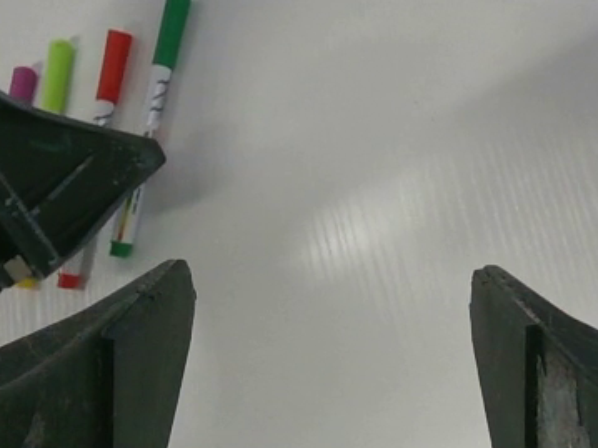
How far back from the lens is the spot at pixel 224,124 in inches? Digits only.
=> 12.6
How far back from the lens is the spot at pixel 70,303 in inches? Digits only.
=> 13.9
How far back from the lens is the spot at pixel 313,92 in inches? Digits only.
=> 11.7
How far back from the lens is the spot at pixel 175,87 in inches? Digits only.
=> 13.4
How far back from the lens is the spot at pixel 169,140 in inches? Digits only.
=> 13.3
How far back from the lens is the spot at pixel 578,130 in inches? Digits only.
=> 9.2
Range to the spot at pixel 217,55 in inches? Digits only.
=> 13.0
